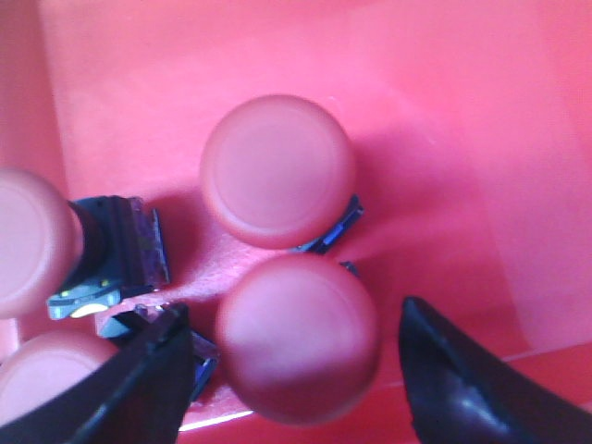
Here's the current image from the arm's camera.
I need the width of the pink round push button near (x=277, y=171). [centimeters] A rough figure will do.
4
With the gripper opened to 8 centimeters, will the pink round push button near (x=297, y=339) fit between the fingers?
Yes.
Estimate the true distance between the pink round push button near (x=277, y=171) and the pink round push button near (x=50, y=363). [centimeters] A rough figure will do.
7
